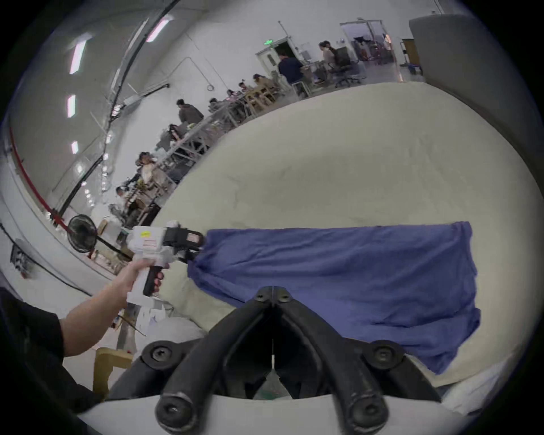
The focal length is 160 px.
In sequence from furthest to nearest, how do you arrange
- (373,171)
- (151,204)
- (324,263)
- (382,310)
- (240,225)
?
(151,204)
(240,225)
(373,171)
(324,263)
(382,310)

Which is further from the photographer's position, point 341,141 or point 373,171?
point 341,141

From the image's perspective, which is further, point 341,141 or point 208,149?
point 208,149

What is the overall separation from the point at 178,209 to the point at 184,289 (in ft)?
1.804

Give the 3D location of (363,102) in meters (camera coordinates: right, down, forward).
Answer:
(0.457, -0.581, 0.586)

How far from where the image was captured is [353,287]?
0.676 feet

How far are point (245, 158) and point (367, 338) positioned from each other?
77.0 cm

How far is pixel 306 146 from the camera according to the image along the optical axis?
52.6 cm

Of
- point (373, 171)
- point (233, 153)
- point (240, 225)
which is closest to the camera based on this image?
point (373, 171)

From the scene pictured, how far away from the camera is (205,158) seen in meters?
1.216

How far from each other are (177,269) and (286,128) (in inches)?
31.31

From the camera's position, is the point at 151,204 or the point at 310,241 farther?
the point at 151,204

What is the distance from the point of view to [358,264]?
0.731ft

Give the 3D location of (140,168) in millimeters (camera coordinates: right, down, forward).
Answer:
(-2393, -905, 2204)

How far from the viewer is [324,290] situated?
227 millimetres

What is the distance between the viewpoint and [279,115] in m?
1.008

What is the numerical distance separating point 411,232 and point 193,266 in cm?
51.1

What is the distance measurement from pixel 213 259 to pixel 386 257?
1.270 ft

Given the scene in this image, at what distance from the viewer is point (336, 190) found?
34.2 cm

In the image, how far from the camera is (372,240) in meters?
0.232

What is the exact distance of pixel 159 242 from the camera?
301mm

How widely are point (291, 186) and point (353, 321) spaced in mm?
346

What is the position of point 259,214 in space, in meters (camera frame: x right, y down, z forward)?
(-0.033, -0.008, 0.420)
